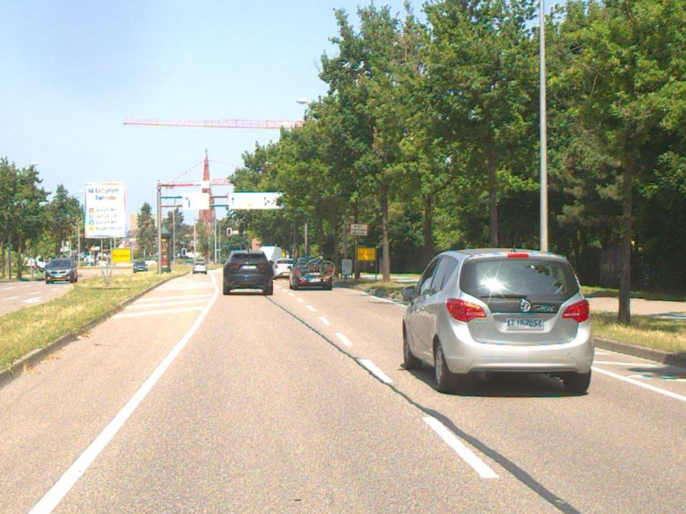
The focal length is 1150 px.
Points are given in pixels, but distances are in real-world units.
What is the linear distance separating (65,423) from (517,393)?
5152mm

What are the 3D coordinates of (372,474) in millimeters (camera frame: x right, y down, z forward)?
(205, 1449, 8052)

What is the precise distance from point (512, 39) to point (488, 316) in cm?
2059

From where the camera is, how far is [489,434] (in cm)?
994

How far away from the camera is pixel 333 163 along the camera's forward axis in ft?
185

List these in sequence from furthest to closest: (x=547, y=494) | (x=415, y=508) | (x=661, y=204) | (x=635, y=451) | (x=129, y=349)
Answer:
(x=661, y=204), (x=129, y=349), (x=635, y=451), (x=547, y=494), (x=415, y=508)

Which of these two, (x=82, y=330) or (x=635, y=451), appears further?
(x=82, y=330)

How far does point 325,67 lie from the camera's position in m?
52.0

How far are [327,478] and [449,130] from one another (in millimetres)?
27402

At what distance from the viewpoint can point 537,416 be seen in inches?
447

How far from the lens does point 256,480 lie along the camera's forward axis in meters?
7.75

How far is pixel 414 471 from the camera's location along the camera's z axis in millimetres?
8082

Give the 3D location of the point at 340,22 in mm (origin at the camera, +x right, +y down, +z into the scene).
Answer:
(-98, -10159, 52006)

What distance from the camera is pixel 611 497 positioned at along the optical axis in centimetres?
741

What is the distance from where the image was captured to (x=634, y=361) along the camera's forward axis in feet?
55.6

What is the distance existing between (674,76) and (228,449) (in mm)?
16152

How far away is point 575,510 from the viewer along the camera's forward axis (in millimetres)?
7094

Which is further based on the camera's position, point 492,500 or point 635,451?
point 635,451

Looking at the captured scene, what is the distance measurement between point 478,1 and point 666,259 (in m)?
21.0

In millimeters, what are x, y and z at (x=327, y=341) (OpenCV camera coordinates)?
(-281, 1411, 20266)

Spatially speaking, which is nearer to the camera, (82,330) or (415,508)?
(415,508)

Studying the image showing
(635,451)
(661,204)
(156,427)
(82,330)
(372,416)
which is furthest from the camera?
(661,204)

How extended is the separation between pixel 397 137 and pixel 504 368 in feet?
98.0
